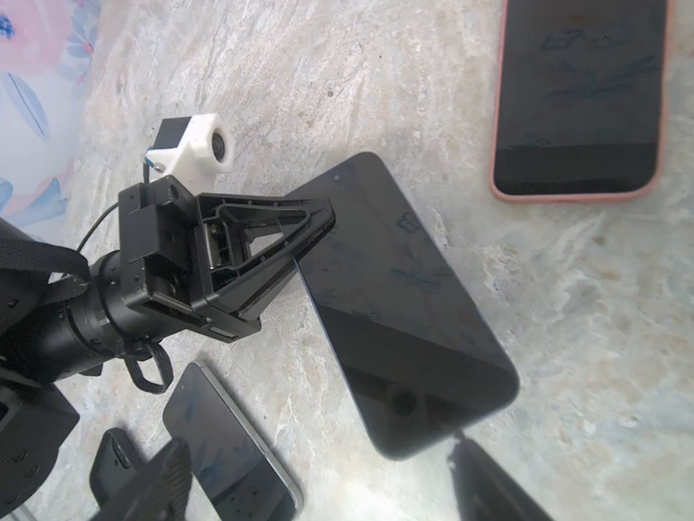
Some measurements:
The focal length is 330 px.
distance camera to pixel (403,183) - 23.5 cm
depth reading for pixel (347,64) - 26.7 cm
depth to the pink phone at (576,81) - 19.0 cm
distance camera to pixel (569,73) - 19.2 cm
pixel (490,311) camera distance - 20.2 cm
